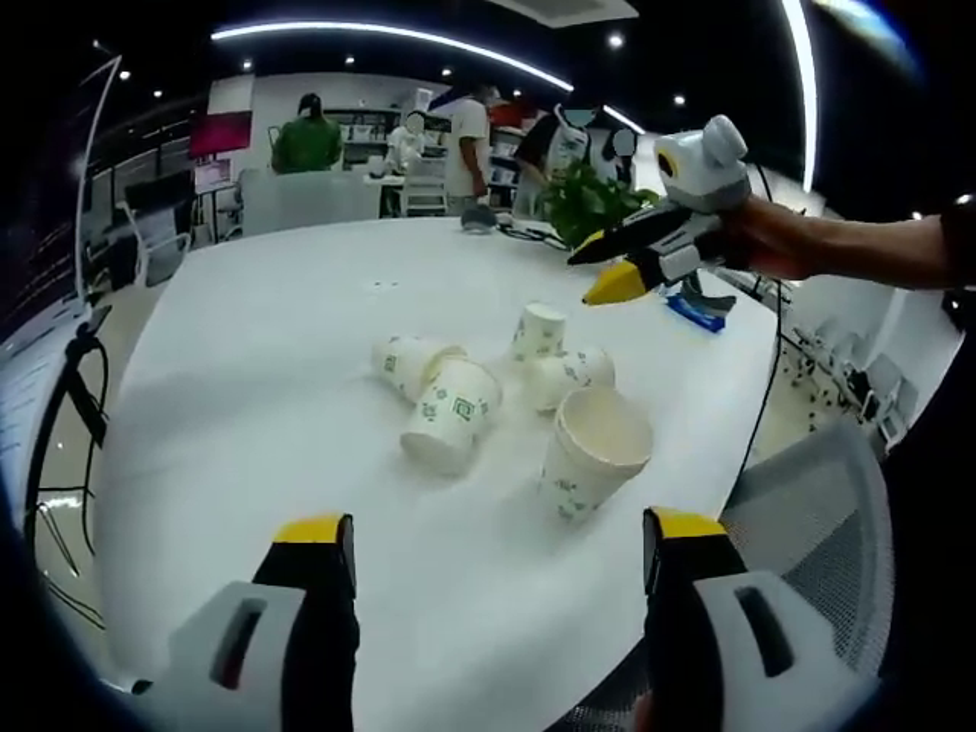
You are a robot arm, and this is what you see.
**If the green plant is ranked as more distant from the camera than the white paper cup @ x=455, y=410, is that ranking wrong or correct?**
correct

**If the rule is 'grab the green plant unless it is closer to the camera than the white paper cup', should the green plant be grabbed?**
yes

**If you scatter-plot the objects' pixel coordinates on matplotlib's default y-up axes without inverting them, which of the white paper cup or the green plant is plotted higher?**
the white paper cup

